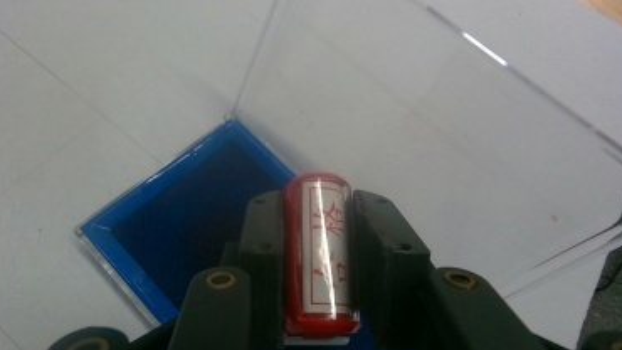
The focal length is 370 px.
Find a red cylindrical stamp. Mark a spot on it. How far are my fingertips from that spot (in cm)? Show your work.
Where the fingertips would meet: pixel (314, 222), depth: about 11.2 cm
Red cylindrical stamp: pixel (321, 318), depth: about 8.5 cm
Forward = object depth - fingertip depth = 8.5 - 11.2 = -2.7 cm
Right of the fingertips: about 0.0 cm
Down from the fingertips: about 2.1 cm
Total distance = sqrt(forward^2 + right^2 + down^2) = sqrt((-2.7)^2 + 0.0^2 + 2.1^2) = 3.4 cm
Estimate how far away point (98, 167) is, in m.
0.17
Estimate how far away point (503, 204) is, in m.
0.20
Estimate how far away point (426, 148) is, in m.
0.20
